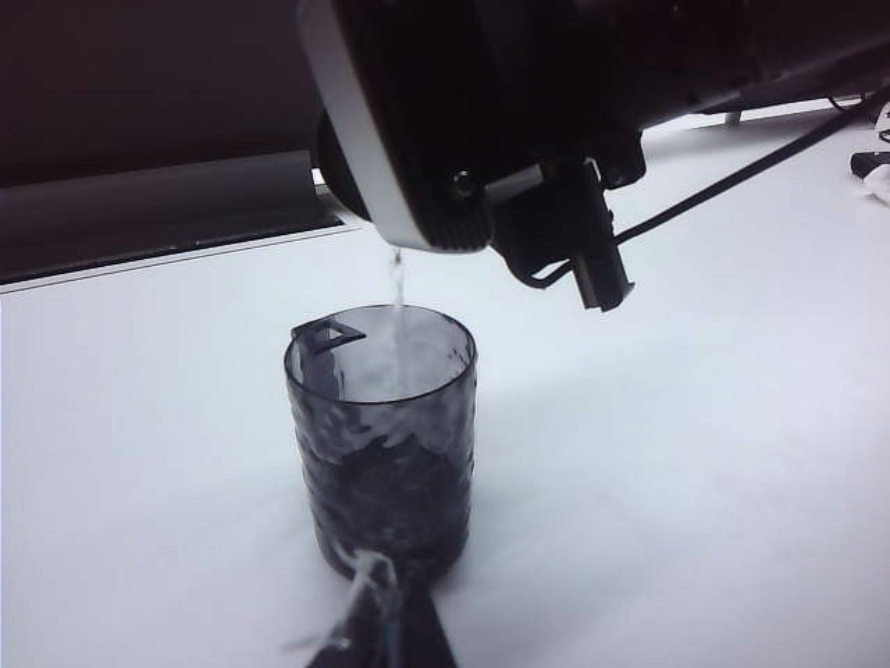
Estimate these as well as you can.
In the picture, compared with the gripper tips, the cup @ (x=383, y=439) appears higher.
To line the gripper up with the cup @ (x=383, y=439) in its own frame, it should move 2cm left and 6cm down.
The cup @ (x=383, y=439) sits 13cm from the gripper's fingertips.
